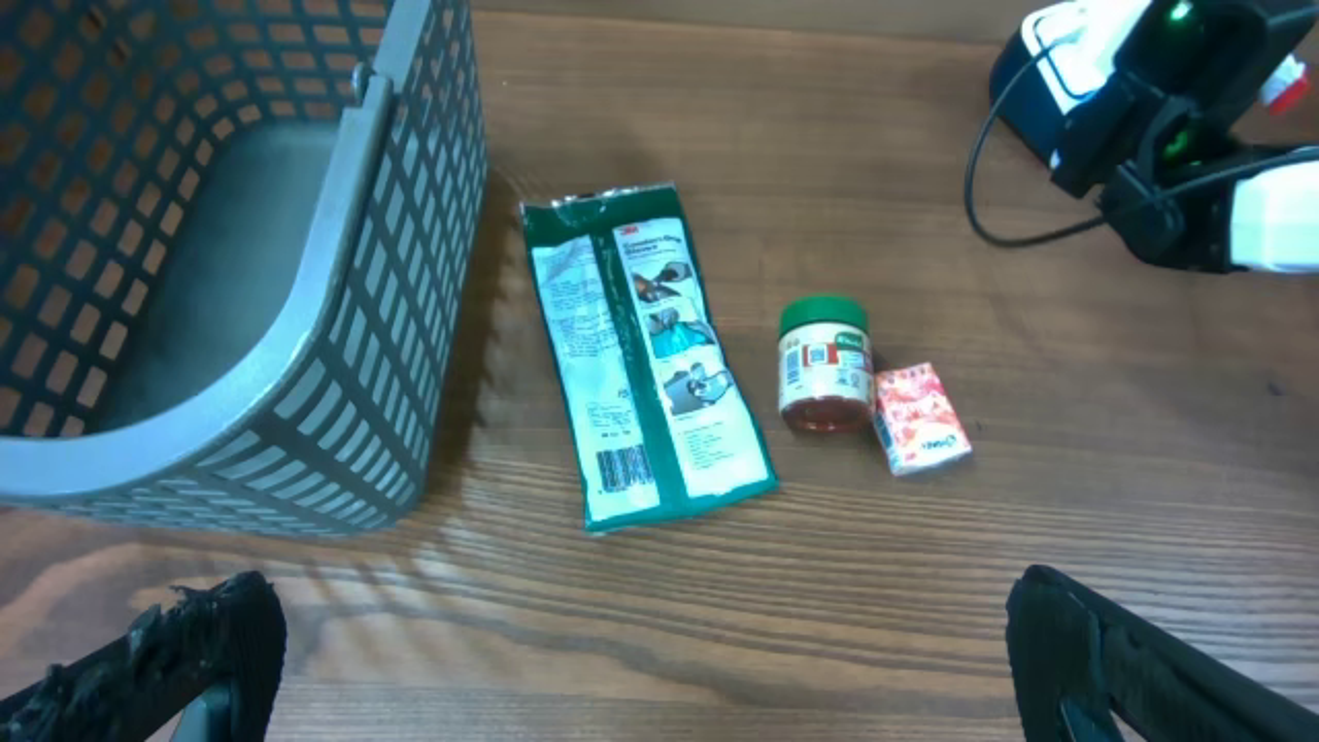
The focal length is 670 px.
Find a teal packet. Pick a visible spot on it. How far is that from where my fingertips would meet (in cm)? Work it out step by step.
Where the fingertips would meet: pixel (654, 609), depth ≈ 9.5 cm
Teal packet: pixel (666, 433), depth ≈ 48.6 cm
Forward = object depth − fingertip depth = 48.6 − 9.5 = 39.1 cm
Right of the fingertips ≈ 0.5 cm
Down from the fingertips ≈ 1.1 cm
Straight-line distance = √(forward² + right² + down²) = √(39.1² + 0.5² + 1.1²) = 39.1 cm
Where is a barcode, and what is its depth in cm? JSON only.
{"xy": [625, 466], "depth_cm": 47.3}
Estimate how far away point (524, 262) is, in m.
0.569
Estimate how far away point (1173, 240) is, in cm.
37.9
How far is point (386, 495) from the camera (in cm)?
39.1
